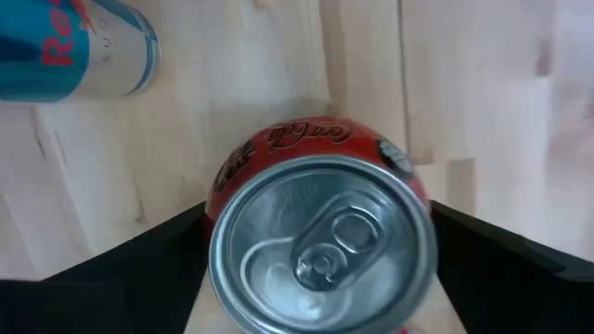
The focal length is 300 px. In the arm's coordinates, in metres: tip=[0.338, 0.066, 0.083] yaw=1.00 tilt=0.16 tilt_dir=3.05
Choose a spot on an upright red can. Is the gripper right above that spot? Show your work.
Upright red can: at (319, 236)
Spot straight below the gripper: (324, 215)
Offset right in the picture ≈ -0.002 m
Offset up in the picture ≈ 0.011 m (measured in the arm's xy plane; from this camera angle, the point appears below the landing spot)
Picture right, in the arm's axes = (cos(yaw), sin(yaw)) = (cos(1.00), sin(1.00)) = (0.540, 0.841)
Picture up, in the arm's axes = (-sin(yaw), cos(yaw)) = (-0.841, 0.540)
Move = offset right × picture right + offset up × picture up = -0.002 × (0.540, 0.841) + 0.011 × (-0.841, 0.540) = (-0.010, 0.004) m
Goal = tip + move = (0.338, 0.066) + (-0.010, 0.004) = (0.328, 0.070) m
Length of the move = √((-0.010)² + 0.004²) = 0.011 m
Lined up (within 0.02 m)? 0.011 < 0.02, so yes
